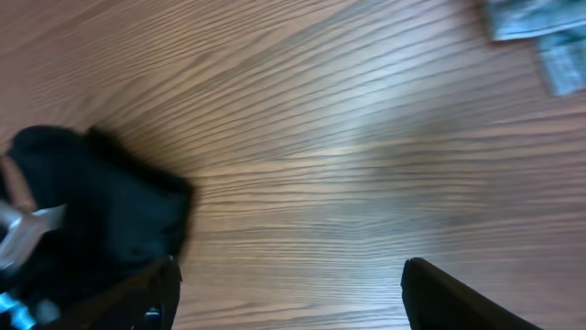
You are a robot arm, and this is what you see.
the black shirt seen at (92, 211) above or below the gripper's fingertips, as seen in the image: Above
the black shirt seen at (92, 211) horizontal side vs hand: Left
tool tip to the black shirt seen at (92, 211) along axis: 208 mm
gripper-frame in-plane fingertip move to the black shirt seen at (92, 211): Left 226 mm; down 116 mm
